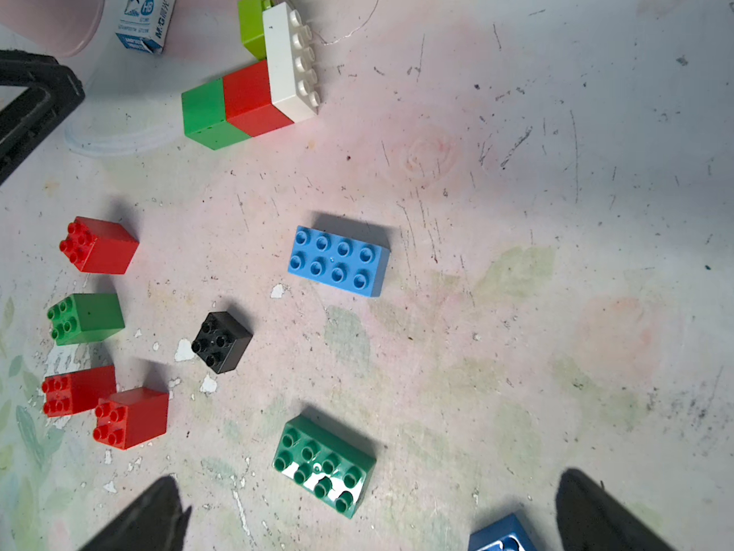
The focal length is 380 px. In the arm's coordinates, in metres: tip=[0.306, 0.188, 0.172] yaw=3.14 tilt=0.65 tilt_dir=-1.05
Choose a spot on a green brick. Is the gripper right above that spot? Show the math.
Green brick: at (318, 460)
Spot straight below the gripper: (453, 377)
Gap right in the image ≈ -0.086 m
Gap up in the image ≈ -0.053 m
Image right, in the arm's axes = (cos(yaw), sin(yaw)) = (cos(3.14), sin(3.14)) = (-1.000, 0.002)
Image up, in the arm's axes = (-sin(yaw), cos(yaw)) = (-0.002, -1.000)
Move = gap right · image right + gap up · image up = -0.086 · (-1.000, 0.002) + (-0.053) · (-0.002, -1.000) = (0.086, 0.053) m
New position = tip + move = (0.306, 0.188) + (0.086, 0.053) = (0.392, 0.241) m
Length of the move = √(0.086² + 0.053²) = 0.101 m
Lined up (within 0.02 m)? 0.101 ≥ 0.02, so no
